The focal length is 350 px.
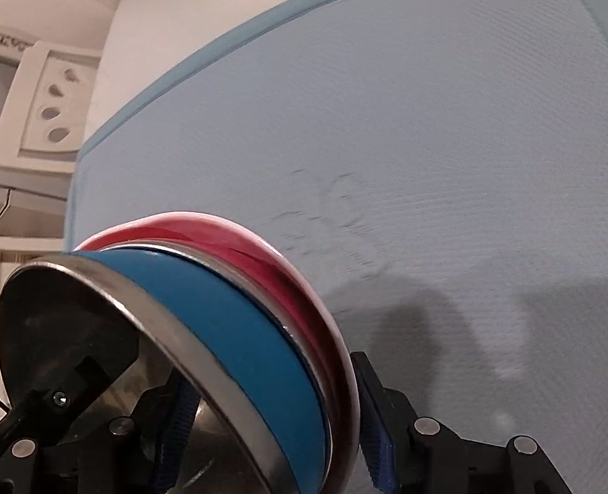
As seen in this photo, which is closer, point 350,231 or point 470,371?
point 470,371

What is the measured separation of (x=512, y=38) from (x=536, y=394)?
0.211m

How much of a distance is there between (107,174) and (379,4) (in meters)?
0.369

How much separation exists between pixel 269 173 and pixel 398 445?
0.208 meters

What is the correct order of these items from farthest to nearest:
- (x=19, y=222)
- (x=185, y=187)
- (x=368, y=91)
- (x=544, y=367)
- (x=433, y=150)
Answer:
1. (x=19, y=222)
2. (x=185, y=187)
3. (x=368, y=91)
4. (x=433, y=150)
5. (x=544, y=367)

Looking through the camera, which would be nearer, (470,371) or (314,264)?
(470,371)

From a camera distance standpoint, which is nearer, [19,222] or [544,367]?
[544,367]

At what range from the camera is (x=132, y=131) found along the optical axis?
371mm

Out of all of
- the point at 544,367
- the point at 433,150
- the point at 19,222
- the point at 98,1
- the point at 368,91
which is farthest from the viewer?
the point at 19,222

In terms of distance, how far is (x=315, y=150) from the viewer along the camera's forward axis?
9.01 inches

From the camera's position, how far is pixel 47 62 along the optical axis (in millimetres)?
550

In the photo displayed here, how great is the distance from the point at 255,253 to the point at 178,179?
9.06 inches

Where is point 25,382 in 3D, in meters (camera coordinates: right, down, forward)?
(-0.106, 0.051, 0.094)

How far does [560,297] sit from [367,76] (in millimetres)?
182

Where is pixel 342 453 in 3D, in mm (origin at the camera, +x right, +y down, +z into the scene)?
(14, 65, 96)

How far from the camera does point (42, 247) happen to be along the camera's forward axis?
1.692 feet

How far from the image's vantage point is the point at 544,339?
14.0cm

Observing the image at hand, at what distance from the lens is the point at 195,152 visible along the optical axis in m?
0.296

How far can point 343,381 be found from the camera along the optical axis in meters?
0.099

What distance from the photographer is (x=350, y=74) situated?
225 mm

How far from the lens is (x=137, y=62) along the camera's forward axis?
442mm

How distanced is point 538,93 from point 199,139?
0.273 m

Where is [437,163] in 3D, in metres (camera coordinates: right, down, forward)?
(0.078, -0.048, 0.186)
